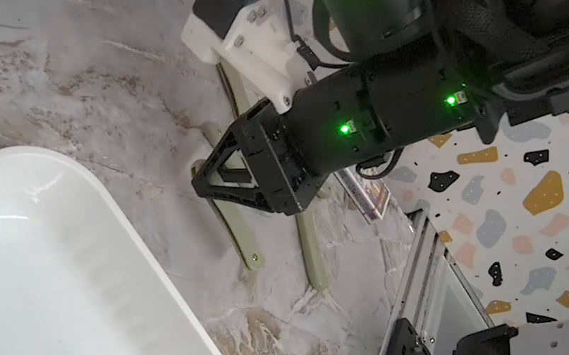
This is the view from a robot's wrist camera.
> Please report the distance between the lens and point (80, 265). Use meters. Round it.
0.30 m.
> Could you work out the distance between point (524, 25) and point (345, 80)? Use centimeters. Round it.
9 cm.
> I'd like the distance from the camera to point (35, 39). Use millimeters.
354 mm.
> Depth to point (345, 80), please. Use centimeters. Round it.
30 cm.
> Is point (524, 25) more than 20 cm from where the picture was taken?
Yep.
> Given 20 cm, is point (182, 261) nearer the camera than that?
Nope.
